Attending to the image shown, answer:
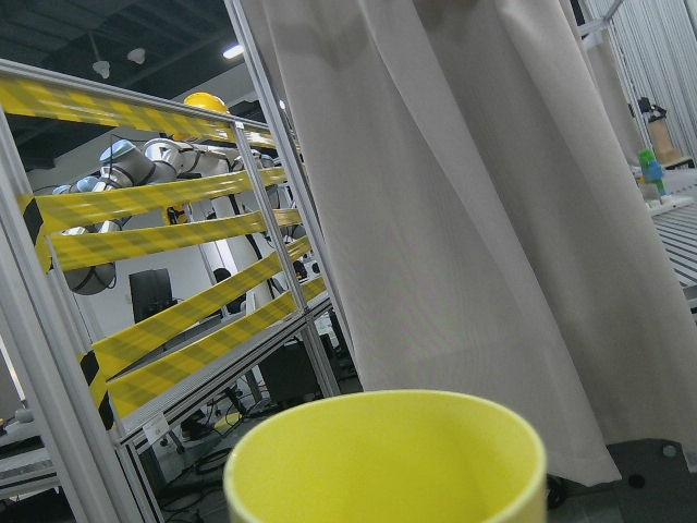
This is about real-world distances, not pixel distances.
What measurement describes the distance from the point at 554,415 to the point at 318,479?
763mm

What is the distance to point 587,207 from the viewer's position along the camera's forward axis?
2.572 feet

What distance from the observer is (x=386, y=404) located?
161 mm

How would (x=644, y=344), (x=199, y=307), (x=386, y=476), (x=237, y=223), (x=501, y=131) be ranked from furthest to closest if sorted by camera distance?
(x=237, y=223) > (x=199, y=307) > (x=501, y=131) > (x=644, y=344) > (x=386, y=476)

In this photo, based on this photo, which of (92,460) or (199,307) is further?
(199,307)

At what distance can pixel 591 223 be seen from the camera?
0.785 meters

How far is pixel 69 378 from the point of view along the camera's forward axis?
37.8 cm

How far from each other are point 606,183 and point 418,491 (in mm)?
676

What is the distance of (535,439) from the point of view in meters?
0.122

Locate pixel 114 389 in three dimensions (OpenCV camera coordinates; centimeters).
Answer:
(-57.8, 31.2, 124.9)

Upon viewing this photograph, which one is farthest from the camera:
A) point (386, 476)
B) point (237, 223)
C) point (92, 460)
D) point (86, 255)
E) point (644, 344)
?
point (237, 223)

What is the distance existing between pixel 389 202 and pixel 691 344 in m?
0.518

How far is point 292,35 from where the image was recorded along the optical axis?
91.8 centimetres

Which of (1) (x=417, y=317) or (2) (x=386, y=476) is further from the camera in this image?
(1) (x=417, y=317)

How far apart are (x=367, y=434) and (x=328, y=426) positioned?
0.52 inches

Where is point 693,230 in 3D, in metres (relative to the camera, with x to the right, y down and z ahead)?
(0.786, -0.076, 1.149)

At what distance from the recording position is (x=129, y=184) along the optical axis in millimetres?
1737

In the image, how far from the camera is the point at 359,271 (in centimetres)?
92.0

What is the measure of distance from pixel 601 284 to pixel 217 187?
5.013 feet

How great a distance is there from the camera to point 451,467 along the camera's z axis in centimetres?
15.3

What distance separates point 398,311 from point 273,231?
139.4cm

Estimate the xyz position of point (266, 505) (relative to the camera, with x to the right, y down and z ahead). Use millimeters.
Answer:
(-21, 63, 131)

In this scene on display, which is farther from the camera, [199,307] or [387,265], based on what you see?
[199,307]
